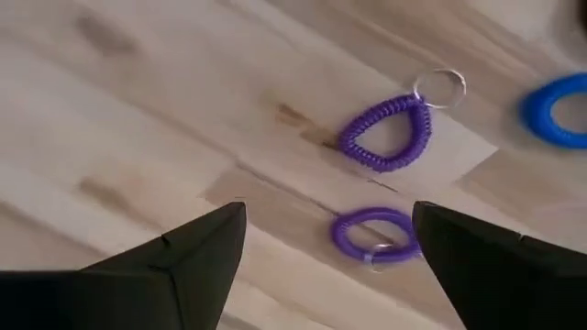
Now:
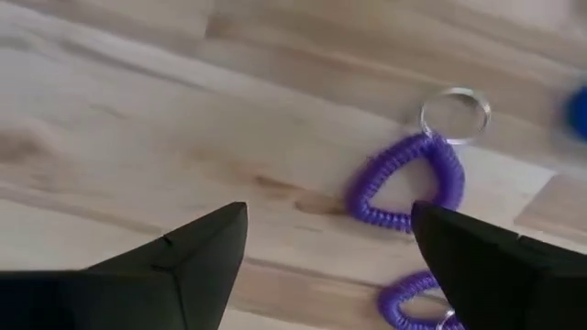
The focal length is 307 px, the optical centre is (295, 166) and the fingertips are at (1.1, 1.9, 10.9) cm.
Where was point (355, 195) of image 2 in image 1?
[346, 132]
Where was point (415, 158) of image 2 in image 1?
[401, 111]
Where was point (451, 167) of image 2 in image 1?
[424, 123]
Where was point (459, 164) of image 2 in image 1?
[430, 123]
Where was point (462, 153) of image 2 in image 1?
[436, 118]
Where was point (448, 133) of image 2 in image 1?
[430, 99]
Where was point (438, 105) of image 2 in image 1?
[431, 78]
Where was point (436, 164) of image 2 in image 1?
[413, 119]
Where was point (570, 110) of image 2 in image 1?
[522, 103]
